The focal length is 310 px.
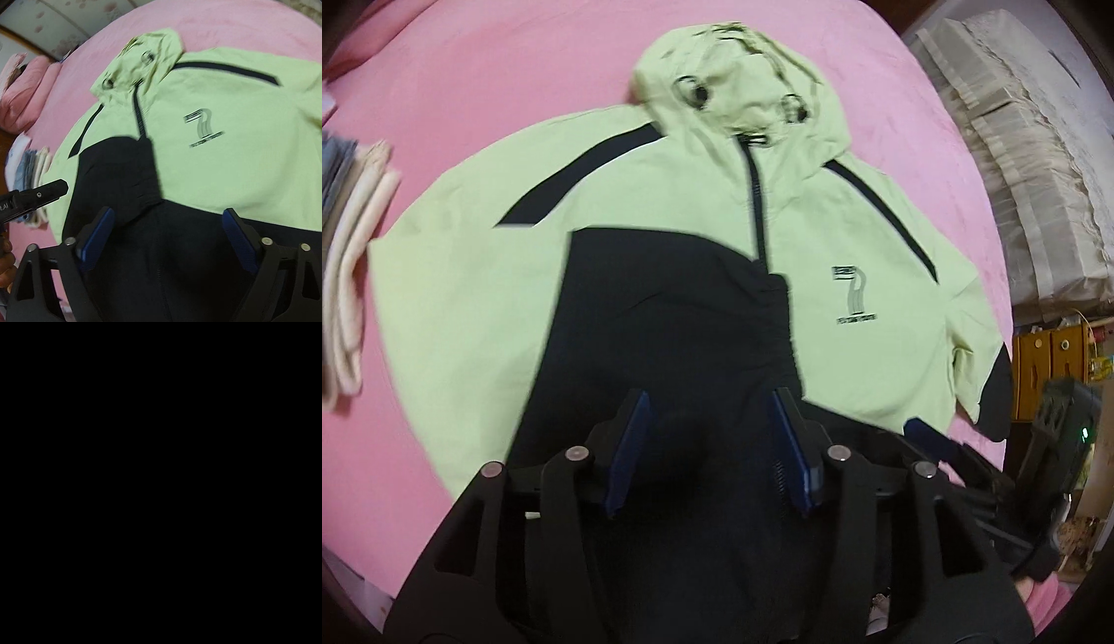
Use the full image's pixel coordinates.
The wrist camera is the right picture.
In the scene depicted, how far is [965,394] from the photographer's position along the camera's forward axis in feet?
1.316

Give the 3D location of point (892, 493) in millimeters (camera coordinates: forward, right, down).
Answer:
(63, 49, 47)

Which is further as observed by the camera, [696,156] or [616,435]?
[696,156]

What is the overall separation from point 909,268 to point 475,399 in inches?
20.09

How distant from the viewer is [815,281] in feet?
0.992

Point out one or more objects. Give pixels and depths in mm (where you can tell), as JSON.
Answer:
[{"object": "printed chest logo", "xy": [854, 293], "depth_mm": 316}, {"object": "round pink bedspread", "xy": [485, 84]}]

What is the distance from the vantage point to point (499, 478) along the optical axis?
6.0 cm

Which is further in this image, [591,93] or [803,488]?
[591,93]

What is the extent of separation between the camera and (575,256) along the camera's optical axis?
22.9 cm

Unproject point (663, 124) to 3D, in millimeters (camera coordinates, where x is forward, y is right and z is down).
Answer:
(275, -53, -209)

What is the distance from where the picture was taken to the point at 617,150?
0.257 metres

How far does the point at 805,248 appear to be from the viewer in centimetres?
30.6

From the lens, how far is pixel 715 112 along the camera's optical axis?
285 mm

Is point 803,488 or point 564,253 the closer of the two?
point 803,488

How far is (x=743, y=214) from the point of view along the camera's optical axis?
287mm

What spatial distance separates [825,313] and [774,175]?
0.527 ft

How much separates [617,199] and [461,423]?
23.3cm

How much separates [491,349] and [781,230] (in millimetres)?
289
